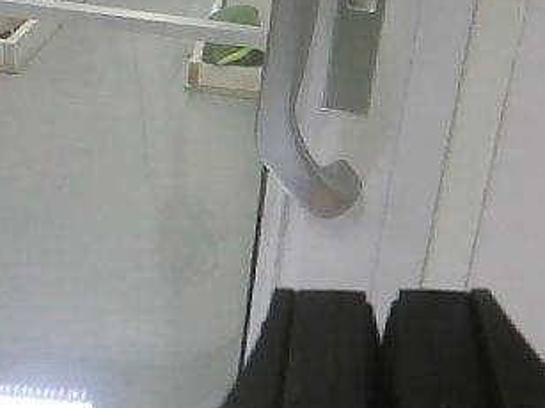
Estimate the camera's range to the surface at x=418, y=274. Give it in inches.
21.2 inches
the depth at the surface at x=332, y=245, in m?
0.529 meters
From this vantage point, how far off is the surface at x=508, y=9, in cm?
46.7 centimeters
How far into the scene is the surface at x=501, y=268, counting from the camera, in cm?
54.9 centimeters
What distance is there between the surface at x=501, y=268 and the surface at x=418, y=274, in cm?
5.6 centimeters
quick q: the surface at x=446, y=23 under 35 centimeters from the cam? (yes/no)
no
